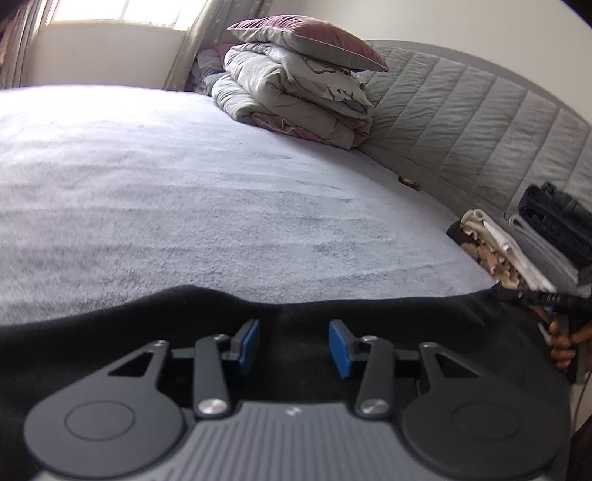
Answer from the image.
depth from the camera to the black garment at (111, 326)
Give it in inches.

4.2 inches

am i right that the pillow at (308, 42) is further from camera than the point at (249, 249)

yes

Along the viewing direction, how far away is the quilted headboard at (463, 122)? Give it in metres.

0.772 metres

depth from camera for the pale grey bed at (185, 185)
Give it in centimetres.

29.9 centimetres

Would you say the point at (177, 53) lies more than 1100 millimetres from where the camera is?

yes

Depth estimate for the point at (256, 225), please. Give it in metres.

0.279 metres

